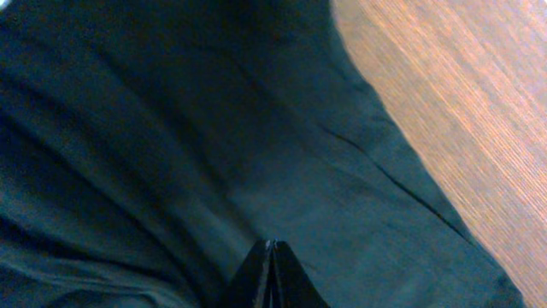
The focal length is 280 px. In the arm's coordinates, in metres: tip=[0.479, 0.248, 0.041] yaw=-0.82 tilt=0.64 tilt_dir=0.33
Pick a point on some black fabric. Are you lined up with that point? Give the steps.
Black fabric: pixel (202, 139)
Spot straight below the gripper: (244, 236)
Gap right in the picture ≈ -0.022 m
Gap up in the picture ≈ 0.048 m
Picture right, in the arm's axes = (cos(yaw), sin(yaw)) = (cos(-0.82), sin(-0.82)) = (0.682, -0.731)
Picture up, in the arm's axes = (-sin(yaw), cos(yaw)) = (0.731, 0.682)
Move = gap right · picture right + gap up · picture up = -0.022 · (0.682, -0.731) + 0.048 · (0.731, 0.682) = (0.020, 0.049) m
Target = tip + move = (0.479, 0.248) + (0.020, 0.049) = (0.499, 0.297) m
Length of the move = √(0.020² + 0.049²) = 0.053 m
Lined up (within 0.02 m)? 0.053 ≥ 0.02, so no
